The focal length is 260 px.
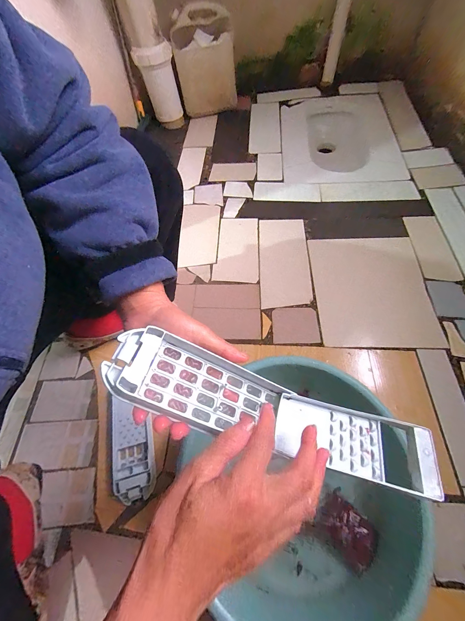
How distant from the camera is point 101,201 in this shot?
245 mm

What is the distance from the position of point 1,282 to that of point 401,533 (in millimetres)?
546

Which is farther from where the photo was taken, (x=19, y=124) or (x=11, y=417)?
(x=11, y=417)

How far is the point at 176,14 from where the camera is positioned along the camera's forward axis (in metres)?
0.791

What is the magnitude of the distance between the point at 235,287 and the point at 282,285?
12.0 centimetres

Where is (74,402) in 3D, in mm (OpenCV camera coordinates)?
(-319, 179, 555)

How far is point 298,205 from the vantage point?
0.793 metres

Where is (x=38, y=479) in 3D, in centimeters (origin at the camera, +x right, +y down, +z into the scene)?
(-32.9, 28.2, 48.0)

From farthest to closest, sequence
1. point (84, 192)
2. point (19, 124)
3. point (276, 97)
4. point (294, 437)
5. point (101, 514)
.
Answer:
point (276, 97)
point (101, 514)
point (294, 437)
point (84, 192)
point (19, 124)

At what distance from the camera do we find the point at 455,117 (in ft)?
3.162

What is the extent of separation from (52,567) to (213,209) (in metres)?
0.834

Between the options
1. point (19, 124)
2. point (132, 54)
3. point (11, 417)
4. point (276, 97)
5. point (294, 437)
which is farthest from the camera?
point (276, 97)

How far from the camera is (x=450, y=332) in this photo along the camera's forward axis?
580 mm

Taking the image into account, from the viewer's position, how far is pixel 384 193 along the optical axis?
0.793m

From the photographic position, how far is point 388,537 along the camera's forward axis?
39.3cm

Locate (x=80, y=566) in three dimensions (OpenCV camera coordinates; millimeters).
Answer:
(-232, 387, 445)

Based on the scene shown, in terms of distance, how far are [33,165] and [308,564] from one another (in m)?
0.622

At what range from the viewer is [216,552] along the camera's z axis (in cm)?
17.9

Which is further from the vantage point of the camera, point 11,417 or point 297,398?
point 11,417

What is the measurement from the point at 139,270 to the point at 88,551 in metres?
0.480

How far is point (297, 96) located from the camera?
103.2 centimetres

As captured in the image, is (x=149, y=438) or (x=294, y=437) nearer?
(x=294, y=437)

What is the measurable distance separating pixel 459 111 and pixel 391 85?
0.277 m
